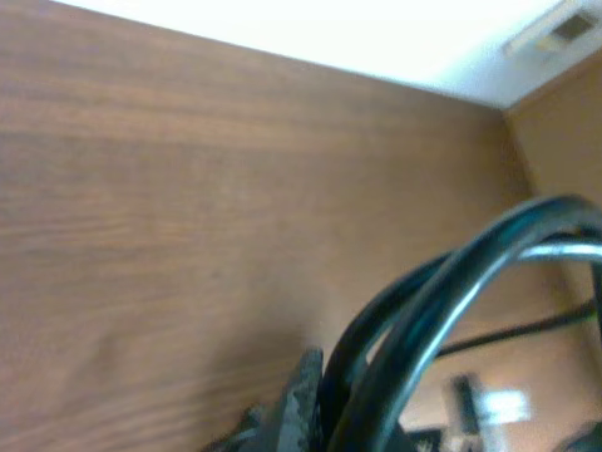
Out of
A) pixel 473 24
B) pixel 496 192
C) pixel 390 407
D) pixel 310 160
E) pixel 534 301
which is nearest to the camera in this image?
pixel 390 407

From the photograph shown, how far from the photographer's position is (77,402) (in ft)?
1.039

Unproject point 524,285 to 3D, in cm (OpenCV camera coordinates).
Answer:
(38.1, 10.2, 65.7)

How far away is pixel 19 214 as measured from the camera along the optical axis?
33.9cm

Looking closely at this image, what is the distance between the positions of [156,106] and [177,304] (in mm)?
201

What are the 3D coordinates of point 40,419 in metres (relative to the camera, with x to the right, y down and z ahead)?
(-0.182, 0.137, 0.303)

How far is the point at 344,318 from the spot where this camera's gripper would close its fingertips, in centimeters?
37.0

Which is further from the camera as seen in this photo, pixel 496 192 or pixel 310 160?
pixel 496 192

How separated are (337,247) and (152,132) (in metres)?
0.234

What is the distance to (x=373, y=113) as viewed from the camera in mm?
597

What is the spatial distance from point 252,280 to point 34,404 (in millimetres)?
193

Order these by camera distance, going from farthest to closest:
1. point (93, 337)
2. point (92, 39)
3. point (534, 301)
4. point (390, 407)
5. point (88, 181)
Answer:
point (534, 301) → point (92, 39) → point (88, 181) → point (93, 337) → point (390, 407)

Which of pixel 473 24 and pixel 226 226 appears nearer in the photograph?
pixel 226 226

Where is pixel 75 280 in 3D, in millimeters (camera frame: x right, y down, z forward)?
(-178, 44, 342)

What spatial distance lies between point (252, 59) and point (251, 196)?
18.6 cm

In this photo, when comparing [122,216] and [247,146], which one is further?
[247,146]

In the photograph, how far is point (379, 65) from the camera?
2.064ft

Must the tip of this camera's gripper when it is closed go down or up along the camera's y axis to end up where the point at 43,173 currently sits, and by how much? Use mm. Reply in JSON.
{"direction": "up", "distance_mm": 77}

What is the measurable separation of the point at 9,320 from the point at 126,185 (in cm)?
13.8

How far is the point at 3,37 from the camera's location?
377 mm

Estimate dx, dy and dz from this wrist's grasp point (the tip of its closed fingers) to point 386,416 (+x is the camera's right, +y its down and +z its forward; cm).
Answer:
(0.4, -0.5, -3.5)

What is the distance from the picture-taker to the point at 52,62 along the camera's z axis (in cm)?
39.0

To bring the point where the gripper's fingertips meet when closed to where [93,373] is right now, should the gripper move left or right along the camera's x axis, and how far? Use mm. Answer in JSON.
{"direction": "left", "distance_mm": 167}

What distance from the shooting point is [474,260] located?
71 millimetres

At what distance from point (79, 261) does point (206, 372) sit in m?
0.140

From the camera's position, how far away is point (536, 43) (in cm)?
64.6

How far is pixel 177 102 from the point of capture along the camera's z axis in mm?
440
